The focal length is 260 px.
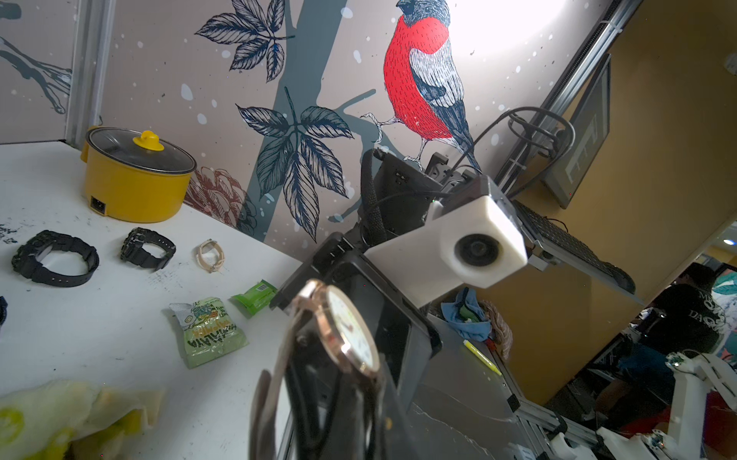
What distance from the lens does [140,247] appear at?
0.430 metres

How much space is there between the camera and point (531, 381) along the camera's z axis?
1.027 m

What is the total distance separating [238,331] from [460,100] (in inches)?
25.75

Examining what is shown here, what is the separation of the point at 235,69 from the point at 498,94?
2.042ft

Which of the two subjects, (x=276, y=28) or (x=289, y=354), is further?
(x=276, y=28)

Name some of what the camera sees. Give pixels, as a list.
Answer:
- watch (351, 334)

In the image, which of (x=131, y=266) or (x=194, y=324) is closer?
(x=194, y=324)

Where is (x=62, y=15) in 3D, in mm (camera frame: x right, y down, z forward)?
(-647, -416, 548)

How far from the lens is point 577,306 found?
89.6 cm

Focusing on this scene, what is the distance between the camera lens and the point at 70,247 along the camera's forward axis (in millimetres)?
394

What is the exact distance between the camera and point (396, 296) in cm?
16.1

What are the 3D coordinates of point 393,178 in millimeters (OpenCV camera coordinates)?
(22, -36, 213)

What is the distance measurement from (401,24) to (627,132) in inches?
26.70

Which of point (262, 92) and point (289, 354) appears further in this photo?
point (262, 92)

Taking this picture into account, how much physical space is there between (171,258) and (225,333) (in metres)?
0.194

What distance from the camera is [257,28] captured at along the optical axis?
1.855ft

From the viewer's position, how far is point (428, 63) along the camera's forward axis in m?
0.586

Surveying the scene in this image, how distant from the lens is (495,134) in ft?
2.164
